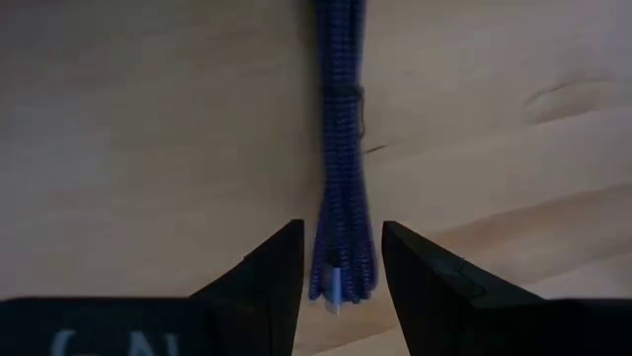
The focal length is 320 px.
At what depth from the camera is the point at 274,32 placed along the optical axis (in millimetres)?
105

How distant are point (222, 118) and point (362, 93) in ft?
0.168

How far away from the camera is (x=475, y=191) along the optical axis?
0.147 m

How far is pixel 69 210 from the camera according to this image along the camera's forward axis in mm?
111

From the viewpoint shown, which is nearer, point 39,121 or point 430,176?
point 39,121

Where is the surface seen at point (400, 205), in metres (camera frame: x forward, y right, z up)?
(0.140, 0.036, -0.011)

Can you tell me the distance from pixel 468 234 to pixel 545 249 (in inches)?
2.13

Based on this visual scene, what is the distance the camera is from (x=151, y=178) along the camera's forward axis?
11.3cm

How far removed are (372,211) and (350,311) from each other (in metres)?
0.055

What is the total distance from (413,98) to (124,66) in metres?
0.100

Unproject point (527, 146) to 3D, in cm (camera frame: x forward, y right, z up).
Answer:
(14.4, 9.5, 1.6)

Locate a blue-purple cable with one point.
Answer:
(340,188)

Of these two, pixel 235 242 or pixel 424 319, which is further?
pixel 235 242

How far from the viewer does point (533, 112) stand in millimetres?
138

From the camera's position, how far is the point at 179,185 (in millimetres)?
116

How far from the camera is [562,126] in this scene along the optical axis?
144mm

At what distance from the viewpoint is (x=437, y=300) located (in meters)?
0.068

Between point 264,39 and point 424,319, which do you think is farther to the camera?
point 264,39
